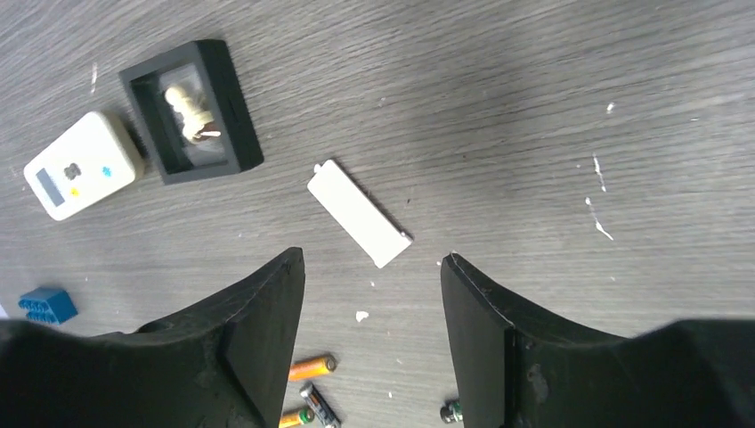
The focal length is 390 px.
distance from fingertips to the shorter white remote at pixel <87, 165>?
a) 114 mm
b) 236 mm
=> b
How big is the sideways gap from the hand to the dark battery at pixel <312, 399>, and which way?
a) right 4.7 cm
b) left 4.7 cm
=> b
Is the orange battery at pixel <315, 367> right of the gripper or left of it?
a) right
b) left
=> b
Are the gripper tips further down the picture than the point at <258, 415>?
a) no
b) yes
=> a
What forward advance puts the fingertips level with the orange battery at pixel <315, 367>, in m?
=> 0.005 m
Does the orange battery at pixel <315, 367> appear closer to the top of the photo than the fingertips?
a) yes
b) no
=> b
